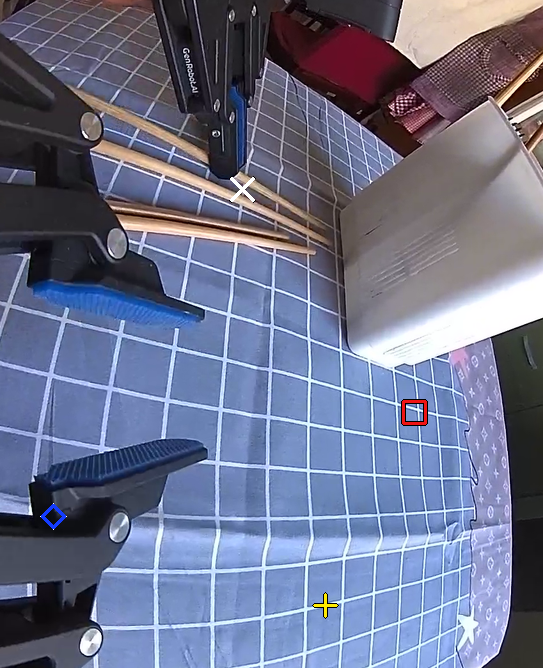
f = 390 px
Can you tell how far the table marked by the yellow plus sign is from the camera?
about 17.6 cm
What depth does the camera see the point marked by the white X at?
about 25.7 cm
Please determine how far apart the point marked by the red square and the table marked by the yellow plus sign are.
about 15.7 cm
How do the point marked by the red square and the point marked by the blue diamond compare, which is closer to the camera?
the point marked by the blue diamond
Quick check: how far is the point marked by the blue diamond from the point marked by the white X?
about 23.7 cm
